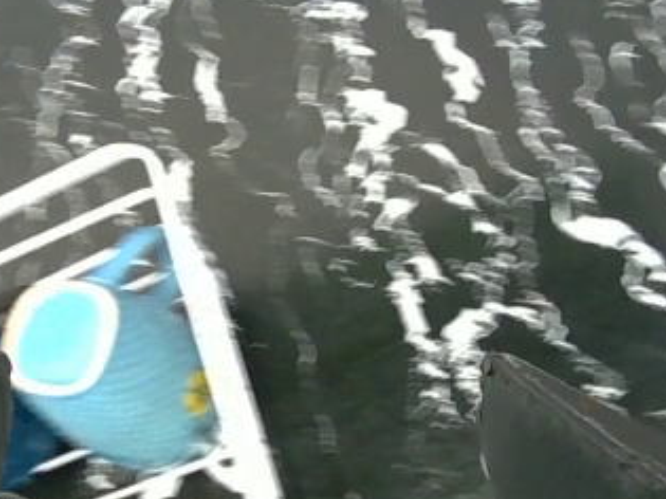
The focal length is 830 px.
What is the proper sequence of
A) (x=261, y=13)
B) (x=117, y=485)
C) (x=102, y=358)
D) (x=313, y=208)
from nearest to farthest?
(x=102, y=358)
(x=117, y=485)
(x=313, y=208)
(x=261, y=13)

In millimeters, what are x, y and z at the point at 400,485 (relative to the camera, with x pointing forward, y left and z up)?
(404, -32, -114)

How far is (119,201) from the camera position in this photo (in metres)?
0.508

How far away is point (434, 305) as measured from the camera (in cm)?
43.5

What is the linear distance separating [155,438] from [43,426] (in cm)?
8.4

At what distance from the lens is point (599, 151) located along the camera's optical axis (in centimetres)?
44.5

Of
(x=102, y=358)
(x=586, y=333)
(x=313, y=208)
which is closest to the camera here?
(x=102, y=358)

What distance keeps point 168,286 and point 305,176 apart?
0.404 feet

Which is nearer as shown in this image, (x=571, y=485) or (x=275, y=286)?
(x=571, y=485)

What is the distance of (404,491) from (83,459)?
179 mm

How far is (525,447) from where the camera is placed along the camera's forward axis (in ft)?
0.421

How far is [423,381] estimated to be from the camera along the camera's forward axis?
0.421m

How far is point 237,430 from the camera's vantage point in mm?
431

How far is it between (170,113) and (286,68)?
0.261ft

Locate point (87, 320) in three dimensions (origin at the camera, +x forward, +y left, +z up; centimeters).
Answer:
(33.8, 10.3, -3.0)

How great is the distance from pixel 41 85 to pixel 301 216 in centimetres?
22.6

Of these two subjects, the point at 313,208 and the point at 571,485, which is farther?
the point at 313,208

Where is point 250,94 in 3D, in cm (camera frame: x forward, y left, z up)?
(51.4, 5.2, 9.6)

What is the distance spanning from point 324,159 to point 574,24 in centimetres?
15.6

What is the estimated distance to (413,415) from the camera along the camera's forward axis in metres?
0.416

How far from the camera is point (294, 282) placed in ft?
1.504

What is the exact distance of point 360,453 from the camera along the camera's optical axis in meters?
0.415
